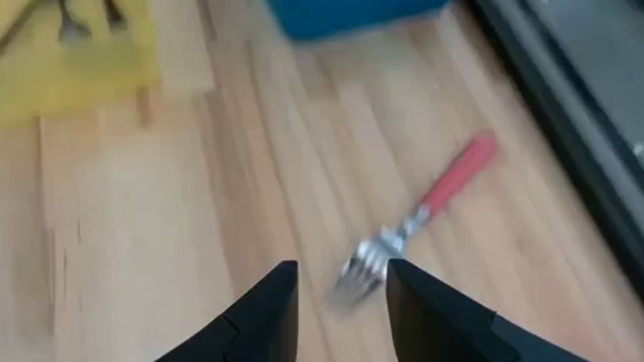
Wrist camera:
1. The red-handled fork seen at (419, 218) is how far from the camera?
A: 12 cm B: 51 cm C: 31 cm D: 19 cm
C
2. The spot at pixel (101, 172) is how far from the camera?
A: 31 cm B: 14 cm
A
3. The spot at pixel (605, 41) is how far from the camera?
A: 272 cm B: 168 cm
B
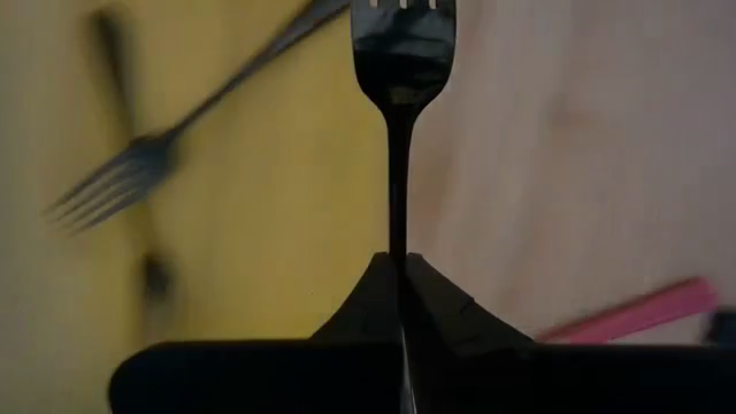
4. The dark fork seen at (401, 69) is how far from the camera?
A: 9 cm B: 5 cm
A
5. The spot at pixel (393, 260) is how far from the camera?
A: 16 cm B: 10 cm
B
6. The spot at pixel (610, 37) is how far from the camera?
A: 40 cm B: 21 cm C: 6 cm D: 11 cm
B
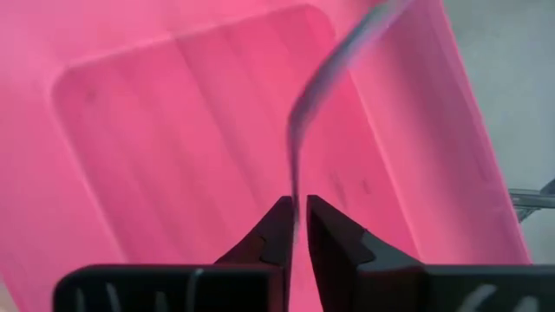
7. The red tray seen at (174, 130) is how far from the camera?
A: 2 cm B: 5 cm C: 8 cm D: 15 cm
D
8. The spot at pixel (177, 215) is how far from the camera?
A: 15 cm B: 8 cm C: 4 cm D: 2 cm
A
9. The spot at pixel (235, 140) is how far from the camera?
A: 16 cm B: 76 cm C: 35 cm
A
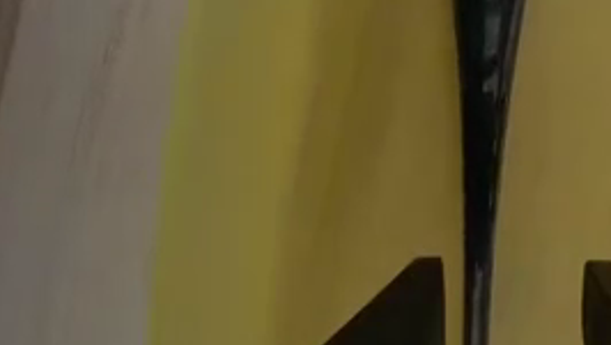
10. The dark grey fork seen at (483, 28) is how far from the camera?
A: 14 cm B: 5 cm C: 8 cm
A
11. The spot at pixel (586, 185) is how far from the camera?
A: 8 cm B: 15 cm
B
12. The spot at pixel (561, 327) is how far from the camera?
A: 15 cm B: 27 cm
A
